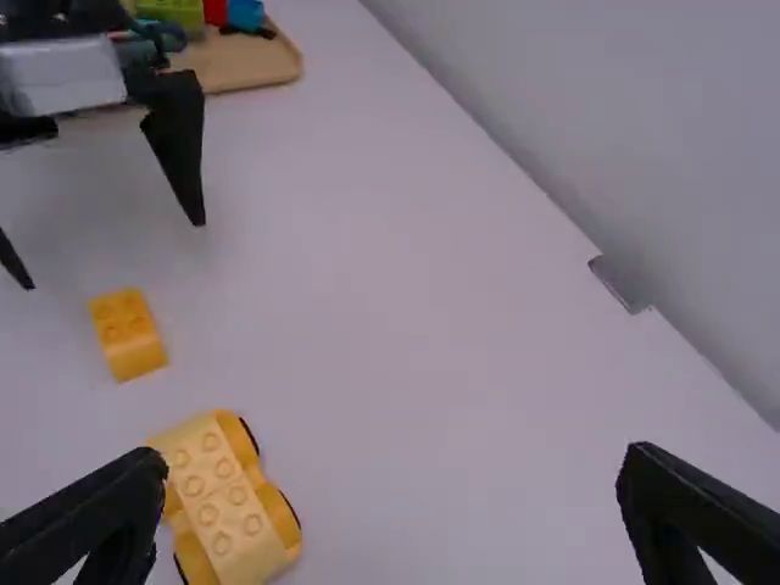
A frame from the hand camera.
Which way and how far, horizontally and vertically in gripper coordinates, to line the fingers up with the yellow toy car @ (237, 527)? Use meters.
left by 0.077 meters and down by 0.131 meters
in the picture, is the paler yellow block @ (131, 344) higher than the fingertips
yes
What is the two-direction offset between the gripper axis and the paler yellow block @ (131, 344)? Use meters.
left by 0.160 meters and down by 0.079 meters
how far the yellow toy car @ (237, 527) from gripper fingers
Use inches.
7.0 inches
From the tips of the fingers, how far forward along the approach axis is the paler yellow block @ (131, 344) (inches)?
7.0 inches
